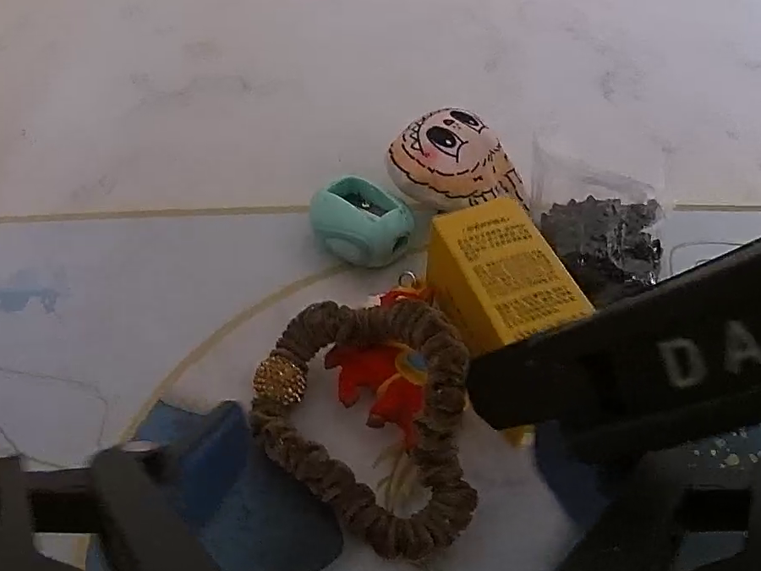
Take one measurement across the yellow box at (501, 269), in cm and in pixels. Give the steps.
Real size ≈ 3.8 cm
Opposite edges: (435, 293), (552, 251)
Apparent size = √((552 - 435)² + (293 - 251)²) = 124 px
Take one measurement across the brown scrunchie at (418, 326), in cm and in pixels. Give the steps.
Real size ≈ 6.6 cm
Opposite edges: (354, 308), (369, 544)
Apparent size = √((369 - 354)² + (544 - 308)²) = 236 px
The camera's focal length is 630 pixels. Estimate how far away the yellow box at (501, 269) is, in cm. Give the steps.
Depth = focal length × real size / apparent size = 630 × 3.8 / 124 = 19.3 cm
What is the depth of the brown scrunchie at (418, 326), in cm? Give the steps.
Depth = focal length × real size / apparent size = 630 × 6.6 / 236 = 17.6 cm
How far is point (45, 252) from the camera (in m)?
0.219
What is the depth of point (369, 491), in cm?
16.0
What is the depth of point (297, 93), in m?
0.293
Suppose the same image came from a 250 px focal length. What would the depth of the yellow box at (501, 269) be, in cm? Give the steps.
Depth = focal length × real size / apparent size = 250 × 3.8 / 124 = 7.7 cm
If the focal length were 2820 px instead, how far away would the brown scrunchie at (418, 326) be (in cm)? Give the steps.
Depth = focal length × real size / apparent size = 2820 × 6.6 / 236 = 78.9 cm
